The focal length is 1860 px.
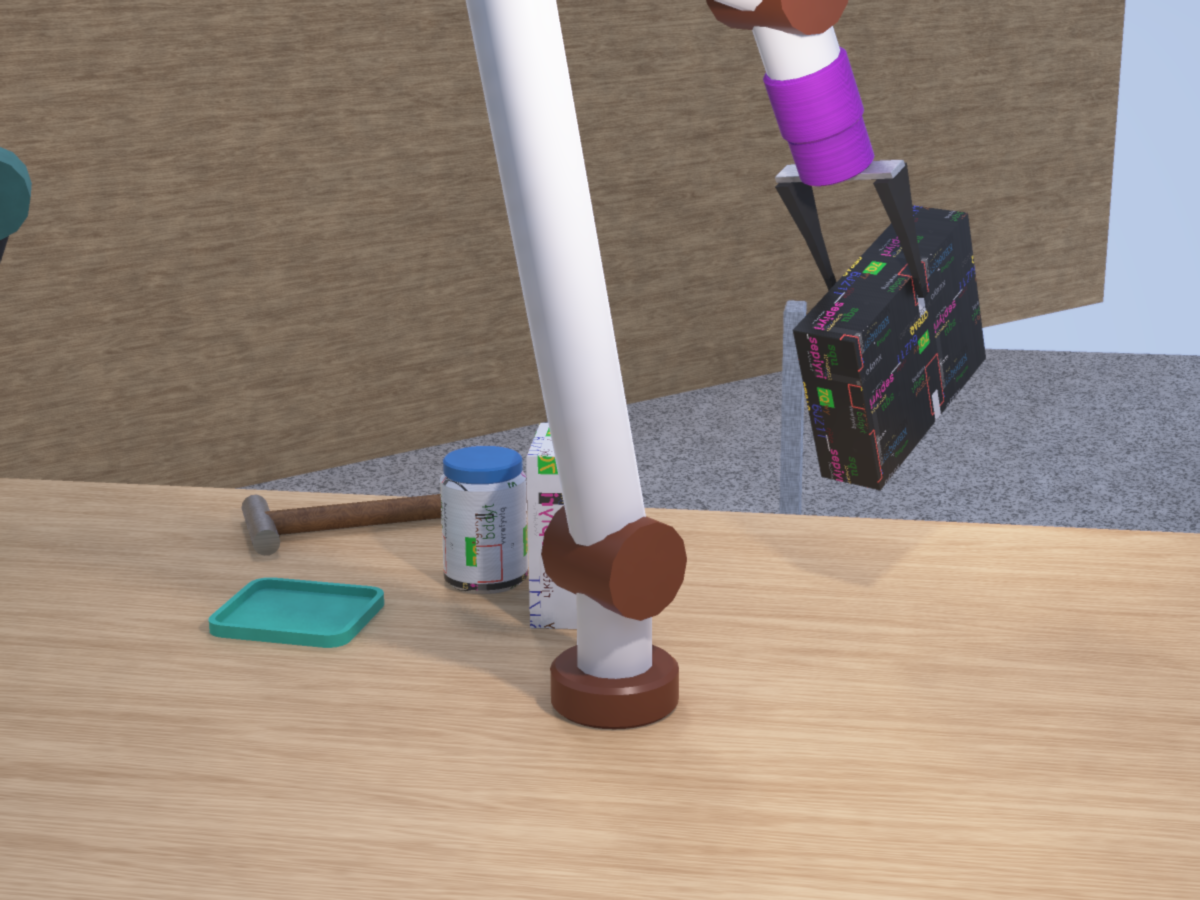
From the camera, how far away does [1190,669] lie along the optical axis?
5.066ft

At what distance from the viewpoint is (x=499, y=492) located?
5.526 ft

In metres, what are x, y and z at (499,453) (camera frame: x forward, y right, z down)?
(1.722, -0.093, 0.003)

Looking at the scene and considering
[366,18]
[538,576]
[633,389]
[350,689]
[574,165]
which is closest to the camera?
[574,165]

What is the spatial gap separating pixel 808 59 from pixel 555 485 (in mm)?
417

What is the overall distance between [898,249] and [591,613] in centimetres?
41.7

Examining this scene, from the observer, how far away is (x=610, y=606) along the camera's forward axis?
1.421 m

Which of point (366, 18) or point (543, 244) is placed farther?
point (366, 18)

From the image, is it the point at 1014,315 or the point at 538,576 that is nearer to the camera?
the point at 538,576

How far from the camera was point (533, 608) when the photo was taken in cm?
163.3

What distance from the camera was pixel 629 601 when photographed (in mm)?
1418

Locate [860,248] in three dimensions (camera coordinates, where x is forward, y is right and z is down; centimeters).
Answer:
(599.2, 83.7, -64.8)

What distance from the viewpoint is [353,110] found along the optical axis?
189.02 inches

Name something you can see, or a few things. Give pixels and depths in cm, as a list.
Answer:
- box (890, 349): 153.7 cm
- tray (297, 612): 167.1 cm

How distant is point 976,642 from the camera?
1.601 m

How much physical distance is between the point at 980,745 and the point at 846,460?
27.9cm

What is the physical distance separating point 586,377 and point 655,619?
1.194 ft

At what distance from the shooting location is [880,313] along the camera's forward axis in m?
1.511
